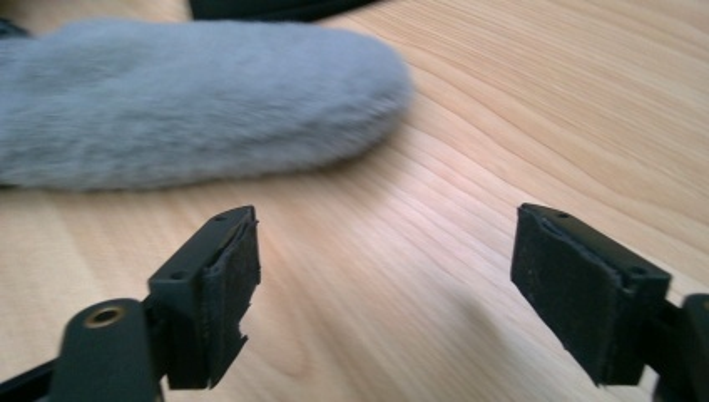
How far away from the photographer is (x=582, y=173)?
0.14 m

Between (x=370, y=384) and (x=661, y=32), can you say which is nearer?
(x=370, y=384)

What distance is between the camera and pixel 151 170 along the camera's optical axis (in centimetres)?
14.0

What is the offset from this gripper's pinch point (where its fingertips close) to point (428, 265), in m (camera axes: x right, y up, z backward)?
(0.018, -0.016, -0.016)

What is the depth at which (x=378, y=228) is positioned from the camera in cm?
13.7

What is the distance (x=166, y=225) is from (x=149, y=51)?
0.07 m

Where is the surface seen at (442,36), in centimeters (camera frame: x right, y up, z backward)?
(4.7, 8.7, -19.1)

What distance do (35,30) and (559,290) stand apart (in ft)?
1.03

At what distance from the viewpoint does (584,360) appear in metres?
0.07

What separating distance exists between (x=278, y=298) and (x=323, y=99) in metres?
0.07

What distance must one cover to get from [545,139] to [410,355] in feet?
0.34

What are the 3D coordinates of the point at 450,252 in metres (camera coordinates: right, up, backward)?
(0.035, -0.018, -0.130)

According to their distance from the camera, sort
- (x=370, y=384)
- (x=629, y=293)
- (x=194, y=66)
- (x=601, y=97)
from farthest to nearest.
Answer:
(x=601, y=97) > (x=194, y=66) > (x=370, y=384) > (x=629, y=293)

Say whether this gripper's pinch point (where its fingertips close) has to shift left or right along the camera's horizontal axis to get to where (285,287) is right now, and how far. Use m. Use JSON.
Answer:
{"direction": "left", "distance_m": 0.033}

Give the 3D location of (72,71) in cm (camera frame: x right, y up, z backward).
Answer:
(-10.9, 5.0, -14.0)

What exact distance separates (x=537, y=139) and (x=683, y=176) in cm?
5.3

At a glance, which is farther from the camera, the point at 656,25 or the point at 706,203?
the point at 656,25

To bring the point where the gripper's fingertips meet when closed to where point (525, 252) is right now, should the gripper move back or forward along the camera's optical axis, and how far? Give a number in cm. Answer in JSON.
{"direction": "back", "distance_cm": 2.2}

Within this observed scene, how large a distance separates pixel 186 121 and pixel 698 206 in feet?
0.61

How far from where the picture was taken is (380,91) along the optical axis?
13.0 centimetres

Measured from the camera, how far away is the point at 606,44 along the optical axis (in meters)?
0.18

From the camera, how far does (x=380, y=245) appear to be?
0.439 ft

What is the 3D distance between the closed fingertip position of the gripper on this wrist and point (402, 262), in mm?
25

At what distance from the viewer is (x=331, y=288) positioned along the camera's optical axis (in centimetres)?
12.7

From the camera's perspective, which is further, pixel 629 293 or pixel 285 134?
pixel 285 134

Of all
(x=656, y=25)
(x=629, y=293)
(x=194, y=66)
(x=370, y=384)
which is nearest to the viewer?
(x=629, y=293)

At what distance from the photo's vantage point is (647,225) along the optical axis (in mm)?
128
